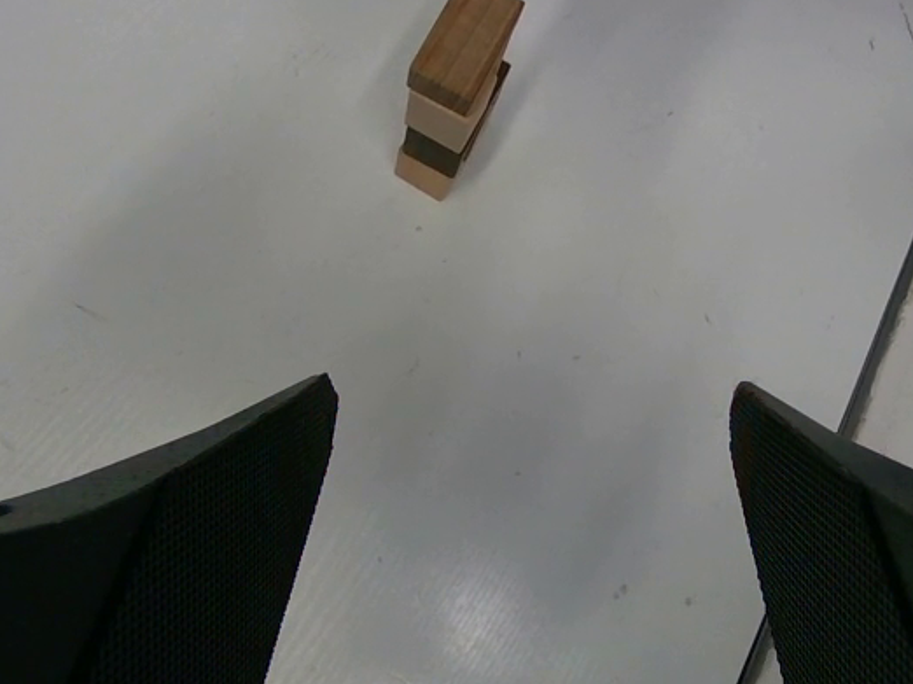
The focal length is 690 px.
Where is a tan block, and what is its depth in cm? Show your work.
Location: (415, 174)
Edge pixels: (397, 162), (449, 191)
Size in the image = sqrt((449 - 397)^2 + (191 - 162)^2) = 60 px
Actual size: about 3.1 cm
Distance from the camera = focal length * actual size / size in the image = 690 * 3.1 / 60 = 35.6 cm
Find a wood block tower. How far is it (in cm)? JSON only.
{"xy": [459, 70], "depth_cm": 28.9}
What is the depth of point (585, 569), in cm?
36.0
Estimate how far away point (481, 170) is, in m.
0.396
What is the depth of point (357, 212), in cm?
36.8
